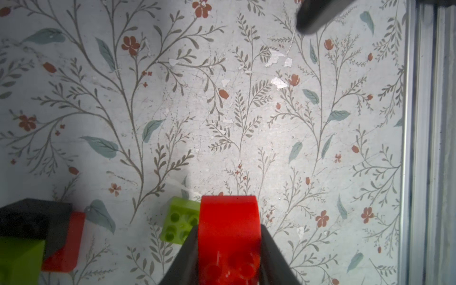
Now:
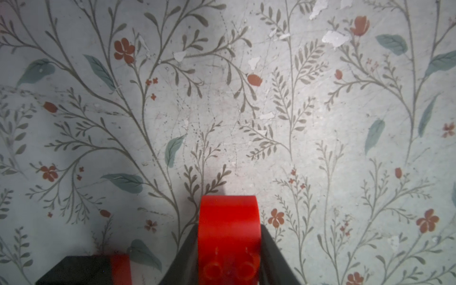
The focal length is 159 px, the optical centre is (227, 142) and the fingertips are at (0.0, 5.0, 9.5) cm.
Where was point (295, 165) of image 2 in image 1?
[241, 161]
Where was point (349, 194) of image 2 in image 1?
[275, 190]
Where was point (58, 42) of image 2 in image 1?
[75, 21]
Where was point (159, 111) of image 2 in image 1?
[147, 96]
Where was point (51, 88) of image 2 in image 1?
[56, 53]
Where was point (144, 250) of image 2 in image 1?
[102, 211]
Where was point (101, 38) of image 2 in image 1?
[113, 30]
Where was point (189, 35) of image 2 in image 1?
[183, 50]
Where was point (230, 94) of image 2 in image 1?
[205, 99]
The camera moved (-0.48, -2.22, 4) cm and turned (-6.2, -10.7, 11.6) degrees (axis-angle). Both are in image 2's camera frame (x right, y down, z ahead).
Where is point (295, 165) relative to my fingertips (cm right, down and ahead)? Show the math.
Same point in image 1: (241, 161)
Lens distortion: small
Corrected for the turn = (241, 161) rotated by (6.2, 10.7, -11.6) degrees = (273, 138)
Disparity in y = 138 - 165 = -27 px
Pixels from centre = 138 - 142 = -4 px
Depth = (focal length * move down - pixels from centre * move ahead) / disparity = (159 * (-2.22) - (-4) * 4) / (-27) = (-352.98 - (-16)) / (-27) = -336.98 / (-27) = 12.5 cm
Right of the camera = (x - centre x) * depth / focal length = (295 - 227) * 12.5 / 159 = 5.3 cm
Down from the camera = (y - centre y) * depth / focal length = (165 - 142) * 12.5 / 159 = 1.8 cm
Offset = (right, down, depth) - fingertips = (5.3, 1.8, 12.5) - (0.0, 5.0, 9.5) = (5.3, -3.2, 3.0) cm
Would the fingertips close on that exact spot? no
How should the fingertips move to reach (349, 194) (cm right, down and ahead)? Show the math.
Same point in image 1: (275, 190)
Lens distortion: small
Corrected for the turn = (275, 190) rotated by (6.2, 10.7, -11.6) degrees = (316, 161)
Disparity in x = 316 - 349 = -33 px
Pixels from centre = 316 - 227 = 89 px
Depth = (focal length * move right - pixels from centre * move ahead) / disparity = (159 * (-0.48) - 89 * 4) / (-33) = (-76.32 - 356) / (-33) = -432.32 / (-33) = 13.1 cm
Right of the camera: about 10.0 cm
Down from the camera: about 4.0 cm
Offset = (right, down, depth) - fingertips = (10.0, 4.0, 13.1) - (0.0, 5.0, 9.5) = (10.0, -1.0, 3.6) cm
Would the fingertips close on that exact spot? no
